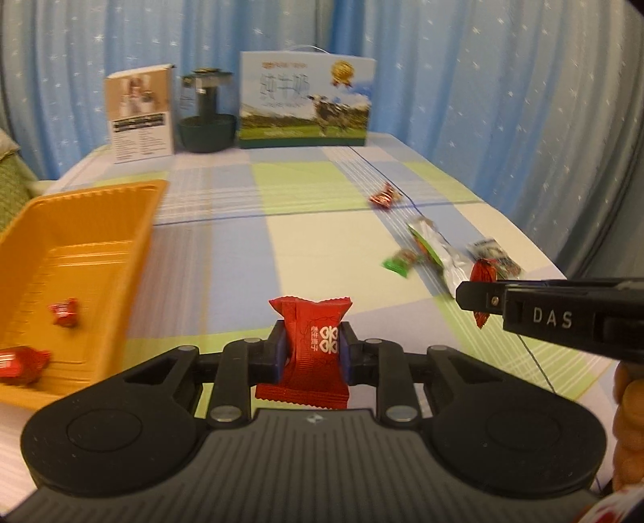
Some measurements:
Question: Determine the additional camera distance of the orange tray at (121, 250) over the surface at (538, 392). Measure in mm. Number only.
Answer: 244

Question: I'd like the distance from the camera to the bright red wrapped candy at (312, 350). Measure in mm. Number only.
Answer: 131

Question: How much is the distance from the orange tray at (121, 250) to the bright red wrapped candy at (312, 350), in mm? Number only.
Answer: 286

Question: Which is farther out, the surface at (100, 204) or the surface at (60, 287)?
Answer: surface at (100, 204)

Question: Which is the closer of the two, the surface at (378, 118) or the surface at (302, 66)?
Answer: surface at (302, 66)

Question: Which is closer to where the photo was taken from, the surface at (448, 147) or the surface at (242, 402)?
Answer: surface at (242, 402)

